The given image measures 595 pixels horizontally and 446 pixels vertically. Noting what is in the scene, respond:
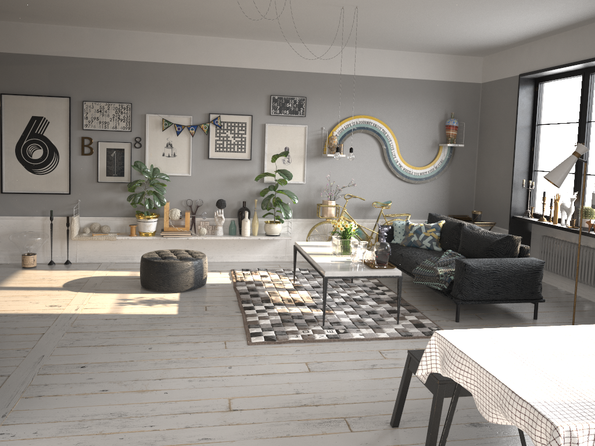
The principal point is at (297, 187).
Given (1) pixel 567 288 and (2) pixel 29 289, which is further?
(1) pixel 567 288

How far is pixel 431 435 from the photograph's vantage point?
2.53 m

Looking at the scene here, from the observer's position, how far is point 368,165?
7312 mm

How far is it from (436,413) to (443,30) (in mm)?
4633

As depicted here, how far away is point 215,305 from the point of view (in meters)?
5.08

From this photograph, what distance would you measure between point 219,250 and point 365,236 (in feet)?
6.62

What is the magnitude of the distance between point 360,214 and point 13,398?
5062 mm

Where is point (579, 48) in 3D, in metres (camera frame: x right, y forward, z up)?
(3.07, 5.61, 1.52)

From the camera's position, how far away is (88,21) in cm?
616

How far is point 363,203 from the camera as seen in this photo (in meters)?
7.35

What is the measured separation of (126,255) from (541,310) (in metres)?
5.01

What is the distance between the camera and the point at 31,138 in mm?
6428

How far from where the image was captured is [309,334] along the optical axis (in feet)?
14.1

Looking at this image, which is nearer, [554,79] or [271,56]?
[554,79]

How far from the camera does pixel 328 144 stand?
23.4 ft

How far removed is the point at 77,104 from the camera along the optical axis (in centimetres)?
652

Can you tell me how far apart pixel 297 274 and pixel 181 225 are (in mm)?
1695

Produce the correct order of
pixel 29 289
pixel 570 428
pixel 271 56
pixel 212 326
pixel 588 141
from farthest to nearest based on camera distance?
pixel 271 56, pixel 588 141, pixel 29 289, pixel 212 326, pixel 570 428

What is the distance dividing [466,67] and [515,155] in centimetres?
160

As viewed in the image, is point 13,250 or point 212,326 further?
point 13,250

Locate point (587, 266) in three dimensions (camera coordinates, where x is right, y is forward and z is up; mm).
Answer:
(3201, 5671, -871)

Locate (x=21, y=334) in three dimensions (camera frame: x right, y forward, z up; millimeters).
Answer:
(-2225, 4149, -1186)

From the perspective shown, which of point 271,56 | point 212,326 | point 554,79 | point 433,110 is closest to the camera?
point 212,326
